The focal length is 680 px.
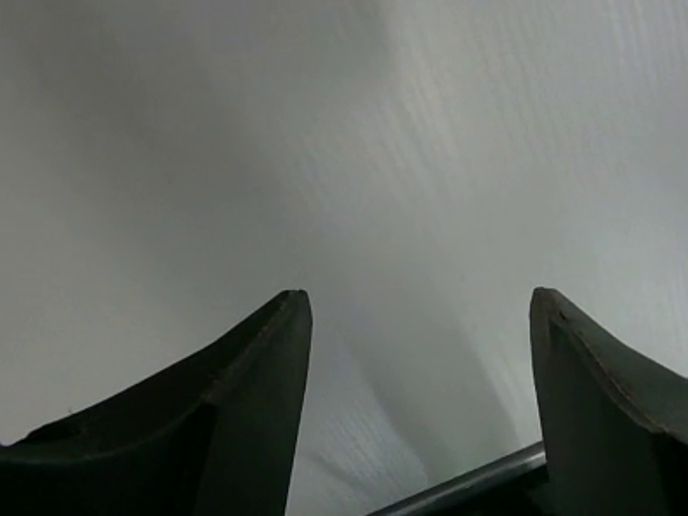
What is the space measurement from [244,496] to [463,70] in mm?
186

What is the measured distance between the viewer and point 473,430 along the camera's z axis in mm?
332

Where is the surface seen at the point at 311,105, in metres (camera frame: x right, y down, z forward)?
(-0.011, -0.056, 0.247)

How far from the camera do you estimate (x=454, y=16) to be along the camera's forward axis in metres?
0.234

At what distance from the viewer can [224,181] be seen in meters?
0.259

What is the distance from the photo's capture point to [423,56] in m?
0.240

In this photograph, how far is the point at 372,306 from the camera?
0.957 feet

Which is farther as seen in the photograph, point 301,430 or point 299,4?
point 301,430

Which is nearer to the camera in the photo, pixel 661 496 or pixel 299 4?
pixel 661 496

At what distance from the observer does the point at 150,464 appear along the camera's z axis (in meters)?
0.068

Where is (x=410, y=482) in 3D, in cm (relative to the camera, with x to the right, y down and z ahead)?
(3.4, 11.2, 34.5)

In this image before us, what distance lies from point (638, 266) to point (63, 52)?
0.799 feet

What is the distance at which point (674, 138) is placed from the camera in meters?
0.262

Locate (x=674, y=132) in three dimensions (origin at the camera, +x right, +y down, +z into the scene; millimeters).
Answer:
(135, -51, 261)

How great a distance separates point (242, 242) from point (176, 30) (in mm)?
83

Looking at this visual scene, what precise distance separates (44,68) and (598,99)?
20.0 centimetres

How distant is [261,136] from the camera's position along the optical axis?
0.824ft

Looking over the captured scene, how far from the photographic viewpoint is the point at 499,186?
26.8cm

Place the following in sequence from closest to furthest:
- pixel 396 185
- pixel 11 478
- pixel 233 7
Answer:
pixel 11 478
pixel 233 7
pixel 396 185

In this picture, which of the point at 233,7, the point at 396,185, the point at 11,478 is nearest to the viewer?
the point at 11,478

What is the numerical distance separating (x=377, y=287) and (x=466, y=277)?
0.125 ft

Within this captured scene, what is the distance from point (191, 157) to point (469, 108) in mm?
105

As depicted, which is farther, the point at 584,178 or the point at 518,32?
the point at 584,178
